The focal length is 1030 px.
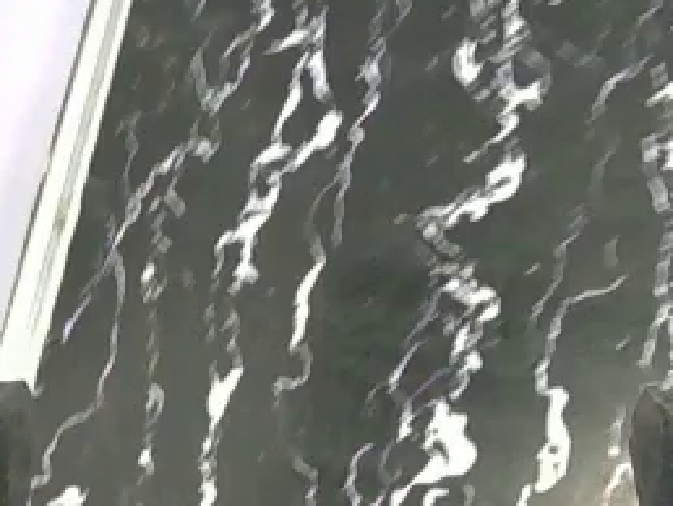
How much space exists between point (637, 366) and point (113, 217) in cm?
30.6

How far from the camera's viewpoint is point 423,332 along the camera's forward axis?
1.785 ft

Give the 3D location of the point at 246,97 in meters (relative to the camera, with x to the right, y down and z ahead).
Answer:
(-0.053, -0.092, 0.610)

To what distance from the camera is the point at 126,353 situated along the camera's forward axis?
22.51 inches

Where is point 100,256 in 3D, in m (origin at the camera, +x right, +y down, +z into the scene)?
(-0.137, 0.003, 0.595)

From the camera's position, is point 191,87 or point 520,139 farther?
point 191,87

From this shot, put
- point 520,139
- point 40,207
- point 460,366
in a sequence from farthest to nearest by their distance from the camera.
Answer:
point 40,207 > point 520,139 > point 460,366

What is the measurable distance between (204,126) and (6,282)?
0.149m

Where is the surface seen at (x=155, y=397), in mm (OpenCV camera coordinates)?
(-99, 80, 560)

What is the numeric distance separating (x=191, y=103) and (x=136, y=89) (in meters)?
0.038

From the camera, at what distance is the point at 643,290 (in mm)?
530

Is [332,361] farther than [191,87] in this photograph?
No

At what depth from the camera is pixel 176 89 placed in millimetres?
621

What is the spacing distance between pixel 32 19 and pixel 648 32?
368mm

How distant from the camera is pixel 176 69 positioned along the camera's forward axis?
0.626 metres

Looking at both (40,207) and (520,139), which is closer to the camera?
(520,139)

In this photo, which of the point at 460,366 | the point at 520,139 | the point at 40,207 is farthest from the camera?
the point at 40,207

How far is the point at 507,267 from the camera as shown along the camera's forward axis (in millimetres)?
547

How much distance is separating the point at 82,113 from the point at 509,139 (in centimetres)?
25.9

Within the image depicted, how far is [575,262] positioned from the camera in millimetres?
541

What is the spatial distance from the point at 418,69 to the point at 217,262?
160 millimetres

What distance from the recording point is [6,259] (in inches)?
23.80

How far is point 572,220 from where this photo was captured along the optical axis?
1.800 feet
